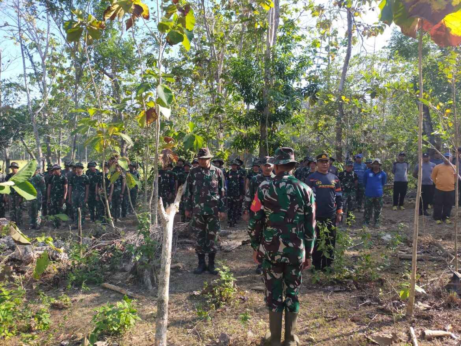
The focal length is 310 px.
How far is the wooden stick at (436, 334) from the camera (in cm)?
299.2
